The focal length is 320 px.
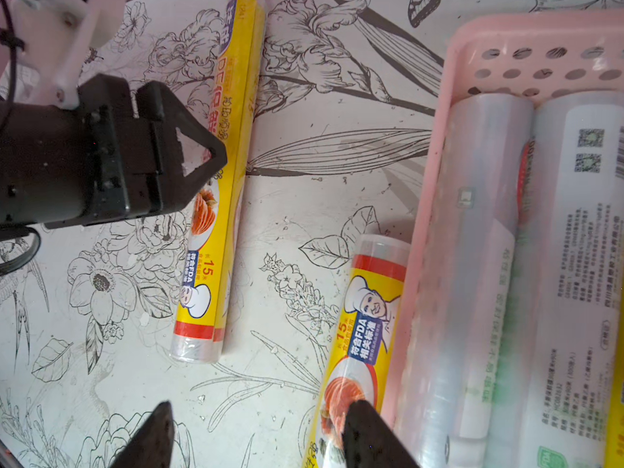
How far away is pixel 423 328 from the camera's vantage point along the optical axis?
0.668 feet

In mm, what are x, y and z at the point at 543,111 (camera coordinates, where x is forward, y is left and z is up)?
(221, -137, 69)

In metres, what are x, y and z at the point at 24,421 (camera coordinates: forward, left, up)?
(0.287, 0.296, -0.181)

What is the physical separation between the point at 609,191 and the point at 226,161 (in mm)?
218

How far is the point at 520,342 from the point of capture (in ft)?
0.645

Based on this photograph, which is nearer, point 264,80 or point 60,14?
point 60,14

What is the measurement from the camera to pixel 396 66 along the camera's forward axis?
288 mm

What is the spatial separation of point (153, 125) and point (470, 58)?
0.588ft

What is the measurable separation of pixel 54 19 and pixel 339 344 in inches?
9.27

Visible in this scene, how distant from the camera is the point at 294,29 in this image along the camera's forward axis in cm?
31.7

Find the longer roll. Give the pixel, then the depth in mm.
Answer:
(361, 333), 213 mm

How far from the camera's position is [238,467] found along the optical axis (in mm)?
245

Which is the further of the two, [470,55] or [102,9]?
[470,55]

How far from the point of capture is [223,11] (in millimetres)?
341

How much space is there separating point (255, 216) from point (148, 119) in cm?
14.3

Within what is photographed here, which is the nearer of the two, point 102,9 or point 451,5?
point 102,9

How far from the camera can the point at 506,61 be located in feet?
0.664

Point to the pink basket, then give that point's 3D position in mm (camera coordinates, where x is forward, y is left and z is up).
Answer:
(456,54), at (192, -77, 91)

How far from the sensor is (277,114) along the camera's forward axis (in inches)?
11.87
